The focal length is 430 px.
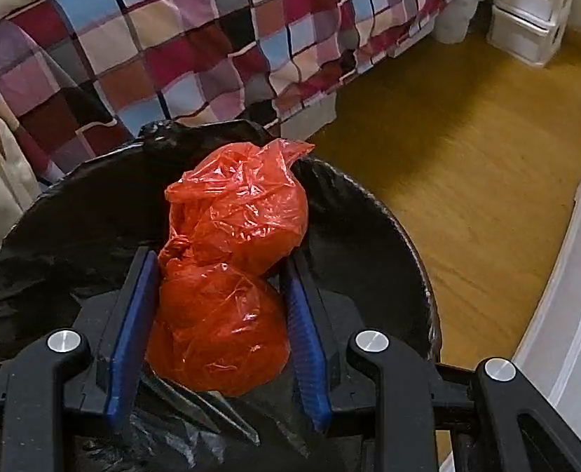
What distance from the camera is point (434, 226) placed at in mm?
965

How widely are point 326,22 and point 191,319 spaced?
2.450 feet

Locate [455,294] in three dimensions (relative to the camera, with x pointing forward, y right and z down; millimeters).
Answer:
(862, 347, 132)

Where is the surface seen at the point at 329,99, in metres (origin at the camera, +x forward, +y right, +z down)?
(1.115, 0.111, -0.358)

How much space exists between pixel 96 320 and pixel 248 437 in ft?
0.714

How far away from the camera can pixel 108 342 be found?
3.08 inches

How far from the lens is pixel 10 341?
223mm

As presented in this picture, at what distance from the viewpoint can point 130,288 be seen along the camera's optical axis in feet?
0.312

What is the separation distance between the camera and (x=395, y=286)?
24.8cm

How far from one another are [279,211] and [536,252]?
3.240 ft

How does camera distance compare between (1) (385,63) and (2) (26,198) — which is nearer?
(2) (26,198)

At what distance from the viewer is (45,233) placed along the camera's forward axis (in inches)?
10.56

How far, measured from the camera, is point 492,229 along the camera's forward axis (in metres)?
0.953

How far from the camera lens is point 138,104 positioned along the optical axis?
51.2cm

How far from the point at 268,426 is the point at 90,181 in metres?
0.212

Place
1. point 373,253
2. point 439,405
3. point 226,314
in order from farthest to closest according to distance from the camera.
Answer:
1. point 373,253
2. point 226,314
3. point 439,405

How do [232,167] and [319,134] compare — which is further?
[319,134]

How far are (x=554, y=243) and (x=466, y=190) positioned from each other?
272mm

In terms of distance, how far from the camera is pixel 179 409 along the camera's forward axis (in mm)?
280

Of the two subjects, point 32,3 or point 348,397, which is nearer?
point 348,397

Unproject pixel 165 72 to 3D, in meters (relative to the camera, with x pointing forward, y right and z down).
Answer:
(0.517, -0.161, -0.211)

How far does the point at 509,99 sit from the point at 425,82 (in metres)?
0.298

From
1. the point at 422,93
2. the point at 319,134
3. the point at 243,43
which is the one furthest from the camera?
the point at 422,93
